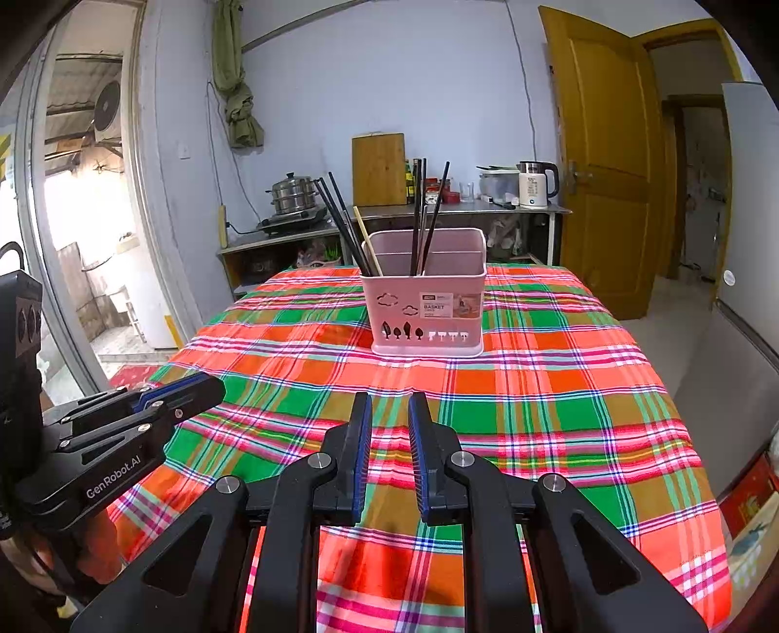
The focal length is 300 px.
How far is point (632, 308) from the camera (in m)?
1.55
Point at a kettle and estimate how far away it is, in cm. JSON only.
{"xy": [534, 194], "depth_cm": 121.1}
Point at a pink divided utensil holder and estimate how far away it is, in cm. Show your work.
Position in the image: (428, 315)
Endpoints: (364, 292), (483, 292)
Span in pixels = 483 − 364 = 119 px
True span ≈ 14.0 cm
Distance from the camera = focal length × true span / span in pixels = 300 × 14.0 / 119 = 35.3 cm
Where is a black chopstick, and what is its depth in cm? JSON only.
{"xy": [339, 218], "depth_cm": 32.8}
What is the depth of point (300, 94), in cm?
139.2
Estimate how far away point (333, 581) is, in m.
0.15
